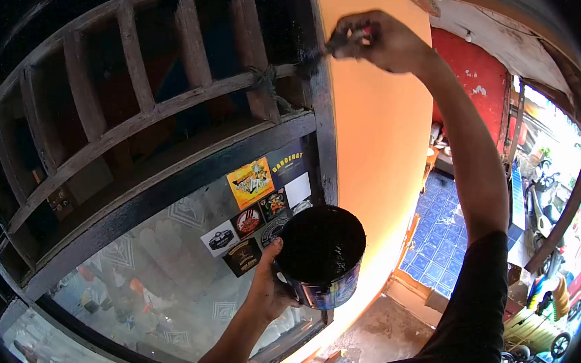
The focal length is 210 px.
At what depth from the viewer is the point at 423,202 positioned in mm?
2415

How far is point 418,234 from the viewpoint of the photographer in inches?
80.51

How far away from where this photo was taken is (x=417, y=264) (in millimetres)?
1760

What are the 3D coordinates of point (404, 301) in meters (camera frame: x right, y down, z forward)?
(1.002, 1.020, 1.398)

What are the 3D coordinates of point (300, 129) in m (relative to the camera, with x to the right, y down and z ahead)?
(0.016, -0.086, 0.338)

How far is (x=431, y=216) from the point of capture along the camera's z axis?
87.38 inches

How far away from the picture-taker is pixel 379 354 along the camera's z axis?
3.830 feet

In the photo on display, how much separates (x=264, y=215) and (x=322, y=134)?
18.2cm

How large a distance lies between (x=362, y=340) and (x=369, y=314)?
0.809 feet

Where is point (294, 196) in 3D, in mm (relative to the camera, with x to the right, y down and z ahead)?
(8, 29, 419)

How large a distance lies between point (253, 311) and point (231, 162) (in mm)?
226

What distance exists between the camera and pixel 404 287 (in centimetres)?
136.4

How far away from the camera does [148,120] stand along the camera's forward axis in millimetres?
186

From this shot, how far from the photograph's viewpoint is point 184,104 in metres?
0.209

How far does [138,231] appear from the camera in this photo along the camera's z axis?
297mm

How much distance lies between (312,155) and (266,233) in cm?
17.6
